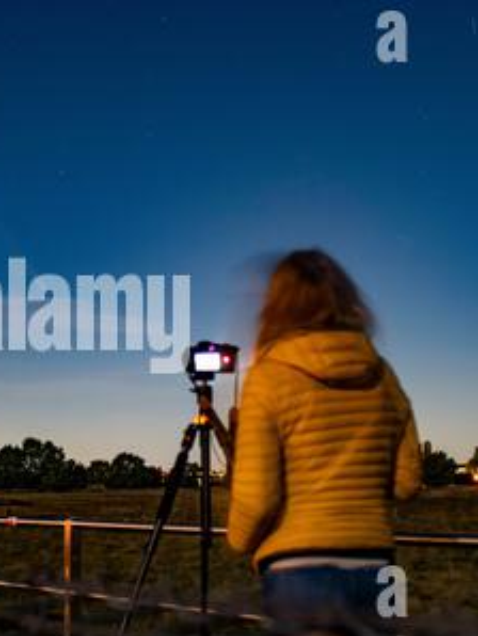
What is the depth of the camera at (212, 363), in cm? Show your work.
Edges: (186, 360), (238, 360)
True size ~ 21.3 cm
Size in pixels = 238 - 186 = 52 px
Focal length ~ 1130 px
Depth = focal length * true size / size in pixels = 1130 * 21.3 / 52 = 462.9 cm
